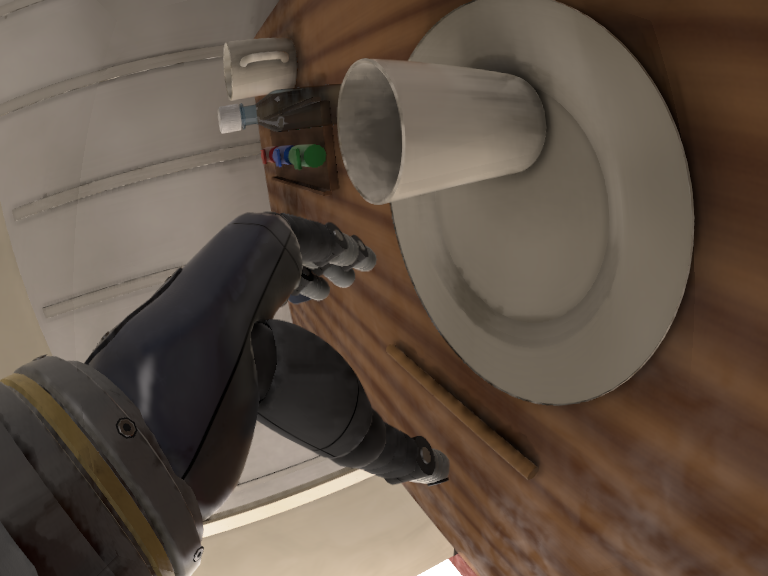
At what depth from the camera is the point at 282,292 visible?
11.8 cm

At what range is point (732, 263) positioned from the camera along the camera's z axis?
114mm

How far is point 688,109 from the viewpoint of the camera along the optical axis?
11.3 centimetres

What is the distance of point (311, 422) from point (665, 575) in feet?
0.812

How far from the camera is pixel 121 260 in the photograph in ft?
2.686

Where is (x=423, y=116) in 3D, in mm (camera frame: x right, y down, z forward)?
(15, -65, 139)

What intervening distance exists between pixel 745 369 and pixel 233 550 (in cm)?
185.8

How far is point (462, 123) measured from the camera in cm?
14.9

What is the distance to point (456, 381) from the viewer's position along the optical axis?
338 mm

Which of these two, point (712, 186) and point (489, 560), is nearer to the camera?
point (712, 186)

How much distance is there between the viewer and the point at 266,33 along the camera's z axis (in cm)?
59.6

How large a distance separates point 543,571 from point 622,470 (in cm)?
17.4

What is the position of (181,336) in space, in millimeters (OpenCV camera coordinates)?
(-43, 10, 75)

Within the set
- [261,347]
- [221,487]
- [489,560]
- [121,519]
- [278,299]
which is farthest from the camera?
[489,560]

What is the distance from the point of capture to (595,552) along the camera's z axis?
0.212 metres

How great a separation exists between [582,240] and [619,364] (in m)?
0.063

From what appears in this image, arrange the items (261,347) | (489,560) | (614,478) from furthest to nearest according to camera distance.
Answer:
(489,560) → (614,478) → (261,347)

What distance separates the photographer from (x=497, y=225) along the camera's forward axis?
234 millimetres

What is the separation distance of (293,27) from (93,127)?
1.916ft

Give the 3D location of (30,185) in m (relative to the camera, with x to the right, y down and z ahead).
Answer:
(-0.832, -0.241, 0.645)

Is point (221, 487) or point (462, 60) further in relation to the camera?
point (462, 60)

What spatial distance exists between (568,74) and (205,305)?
0.552 feet
